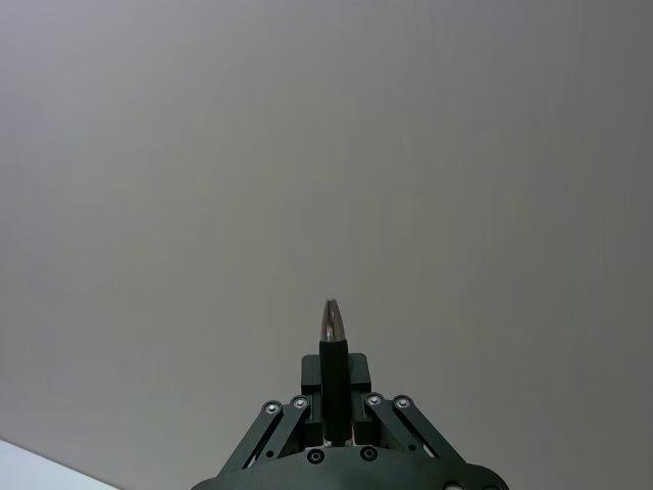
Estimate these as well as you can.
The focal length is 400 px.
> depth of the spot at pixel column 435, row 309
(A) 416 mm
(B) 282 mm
(B)
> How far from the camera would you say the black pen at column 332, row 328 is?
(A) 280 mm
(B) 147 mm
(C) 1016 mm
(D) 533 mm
(B)
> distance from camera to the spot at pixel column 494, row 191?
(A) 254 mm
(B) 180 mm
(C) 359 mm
(A)
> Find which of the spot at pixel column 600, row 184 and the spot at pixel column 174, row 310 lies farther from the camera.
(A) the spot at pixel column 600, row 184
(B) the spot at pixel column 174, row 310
(B)
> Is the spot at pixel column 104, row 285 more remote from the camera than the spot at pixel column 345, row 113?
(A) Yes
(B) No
(A)
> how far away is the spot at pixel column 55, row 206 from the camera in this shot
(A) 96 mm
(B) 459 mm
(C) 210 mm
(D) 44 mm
(B)
